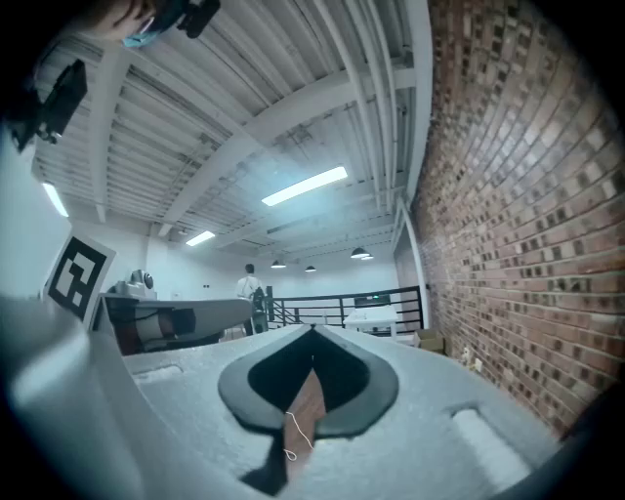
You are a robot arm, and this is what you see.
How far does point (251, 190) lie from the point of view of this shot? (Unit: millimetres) I'd estimate 2606 millimetres.
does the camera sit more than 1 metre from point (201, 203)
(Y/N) Y
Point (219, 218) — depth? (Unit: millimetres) Looks like 3427 millimetres.
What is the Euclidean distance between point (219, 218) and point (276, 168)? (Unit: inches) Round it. Somewhere around 91 inches.
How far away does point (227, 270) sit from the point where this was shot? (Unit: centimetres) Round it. That's 490 centimetres.
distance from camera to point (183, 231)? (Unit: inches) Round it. Estimated at 107 inches.
